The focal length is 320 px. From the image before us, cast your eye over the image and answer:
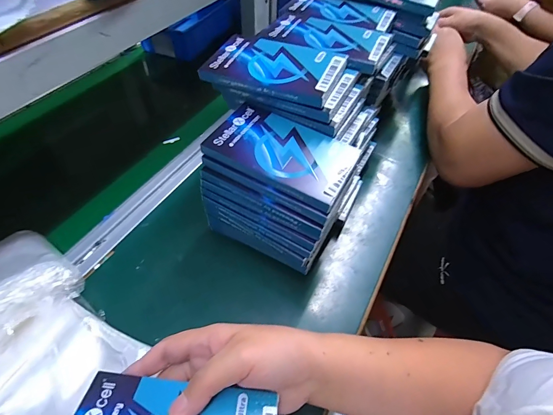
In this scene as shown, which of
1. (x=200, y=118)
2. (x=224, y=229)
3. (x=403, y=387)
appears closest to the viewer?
(x=403, y=387)

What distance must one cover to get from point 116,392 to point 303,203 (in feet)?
0.650

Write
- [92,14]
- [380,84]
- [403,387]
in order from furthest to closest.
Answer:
1. [380,84]
2. [92,14]
3. [403,387]

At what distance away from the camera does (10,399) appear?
270 millimetres

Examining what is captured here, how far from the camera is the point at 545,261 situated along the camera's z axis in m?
0.435

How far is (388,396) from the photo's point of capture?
0.835 feet

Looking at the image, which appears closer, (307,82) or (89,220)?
(307,82)

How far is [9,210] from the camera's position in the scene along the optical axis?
0.639m

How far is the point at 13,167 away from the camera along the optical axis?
639 mm

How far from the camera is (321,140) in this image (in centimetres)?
31.7

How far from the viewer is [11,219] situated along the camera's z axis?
643mm

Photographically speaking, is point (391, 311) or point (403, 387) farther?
point (391, 311)

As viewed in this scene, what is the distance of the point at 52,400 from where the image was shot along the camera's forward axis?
27.1 cm

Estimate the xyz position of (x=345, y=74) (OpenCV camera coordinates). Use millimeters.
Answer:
(71, -136, 333)

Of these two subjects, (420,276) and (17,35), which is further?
(420,276)

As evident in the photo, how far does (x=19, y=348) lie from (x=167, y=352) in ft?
0.527

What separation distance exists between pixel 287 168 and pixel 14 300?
11.17 inches

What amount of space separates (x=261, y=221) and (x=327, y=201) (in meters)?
0.080

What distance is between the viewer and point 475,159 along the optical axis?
420 millimetres

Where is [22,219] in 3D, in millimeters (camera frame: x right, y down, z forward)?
(-520, 25, 663)

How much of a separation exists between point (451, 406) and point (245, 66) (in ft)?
1.146

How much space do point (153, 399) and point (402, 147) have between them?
48.9 centimetres

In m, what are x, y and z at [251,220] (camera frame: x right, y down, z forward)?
(-0.026, 0.013, 0.333)
